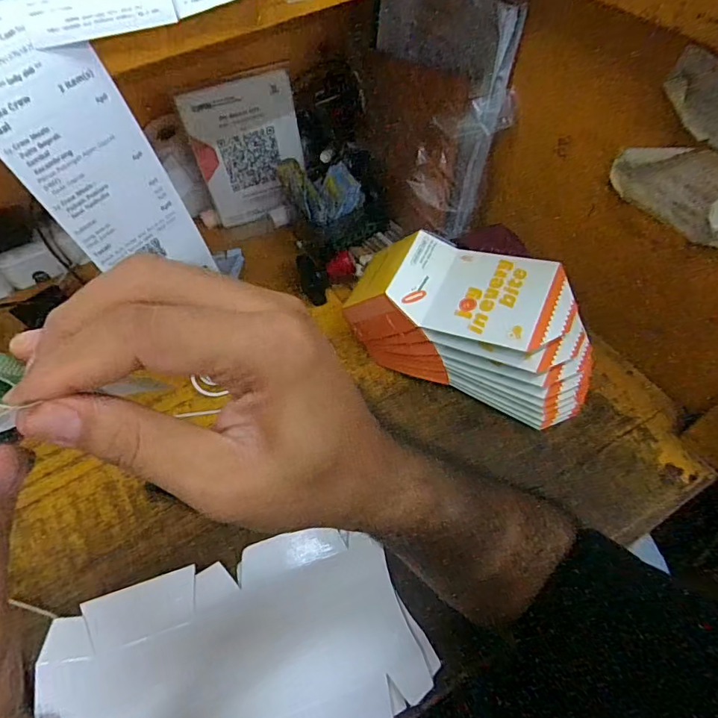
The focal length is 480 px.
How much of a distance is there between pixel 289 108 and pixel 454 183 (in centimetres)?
24.4

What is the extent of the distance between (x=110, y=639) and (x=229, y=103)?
60.4cm

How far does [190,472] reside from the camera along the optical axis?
164mm

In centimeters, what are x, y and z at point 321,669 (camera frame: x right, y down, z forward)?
(-3.3, 27.6, 42.6)

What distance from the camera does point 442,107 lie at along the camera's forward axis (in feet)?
1.758

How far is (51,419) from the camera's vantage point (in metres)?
0.149

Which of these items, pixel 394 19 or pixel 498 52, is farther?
pixel 394 19

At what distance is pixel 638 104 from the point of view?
0.414 m

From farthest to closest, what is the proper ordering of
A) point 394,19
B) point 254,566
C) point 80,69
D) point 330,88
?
point 330,88
point 394,19
point 254,566
point 80,69

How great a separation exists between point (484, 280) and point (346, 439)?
0.351m

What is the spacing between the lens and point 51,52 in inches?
10.51

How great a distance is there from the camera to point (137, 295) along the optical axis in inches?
6.34

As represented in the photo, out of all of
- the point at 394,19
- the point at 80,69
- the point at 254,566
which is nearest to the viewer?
the point at 80,69

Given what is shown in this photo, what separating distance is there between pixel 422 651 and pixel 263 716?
14.5 cm

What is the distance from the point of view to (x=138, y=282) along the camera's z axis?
161 millimetres

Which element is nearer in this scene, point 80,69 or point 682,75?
point 80,69

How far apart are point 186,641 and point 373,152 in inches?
23.53

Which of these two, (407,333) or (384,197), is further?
(384,197)

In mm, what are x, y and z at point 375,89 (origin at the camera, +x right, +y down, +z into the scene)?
(21, -347, 619)

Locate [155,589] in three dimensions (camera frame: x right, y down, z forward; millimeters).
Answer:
(-196, 222, 462)

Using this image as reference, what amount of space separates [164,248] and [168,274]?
0.245m

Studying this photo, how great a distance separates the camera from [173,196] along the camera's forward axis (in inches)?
14.27

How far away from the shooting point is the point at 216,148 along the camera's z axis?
642 millimetres
